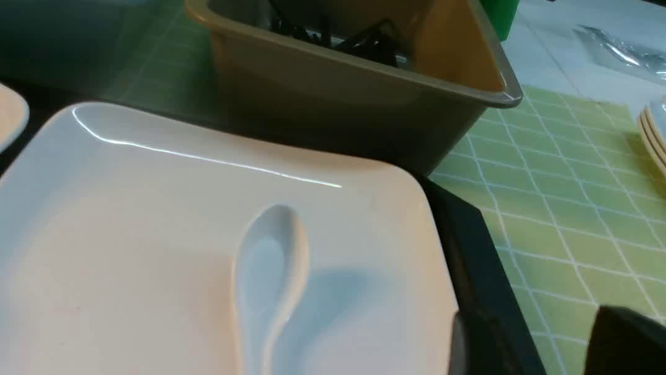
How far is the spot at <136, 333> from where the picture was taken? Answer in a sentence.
The z-distance from the camera to the spot at <136, 333> is 10.0 in.

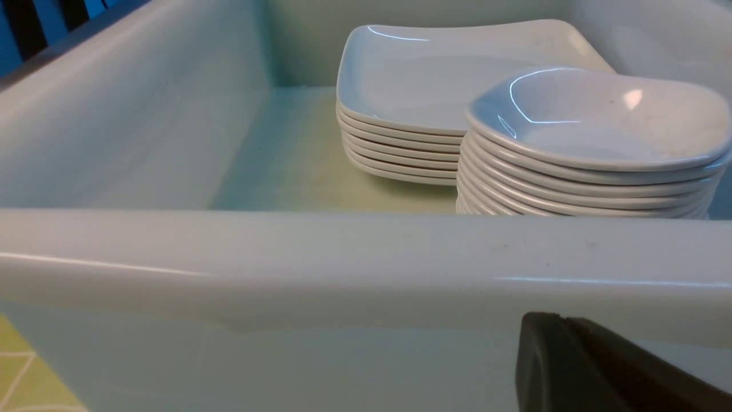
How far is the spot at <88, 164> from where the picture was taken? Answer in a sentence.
The z-distance from the camera to the spot at <88, 164> is 9.9 in.

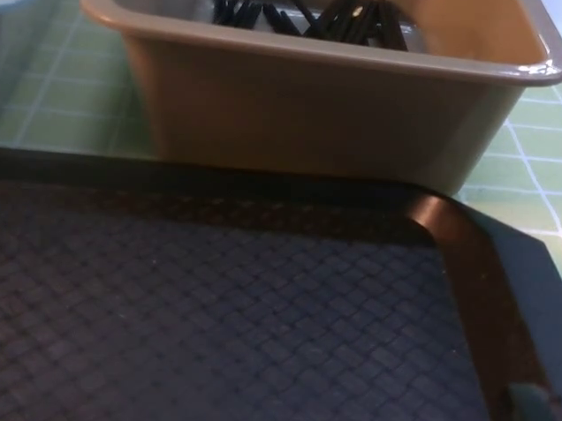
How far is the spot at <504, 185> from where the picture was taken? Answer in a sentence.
The z-distance from the camera to the spot at <504, 185> is 17.7 in.

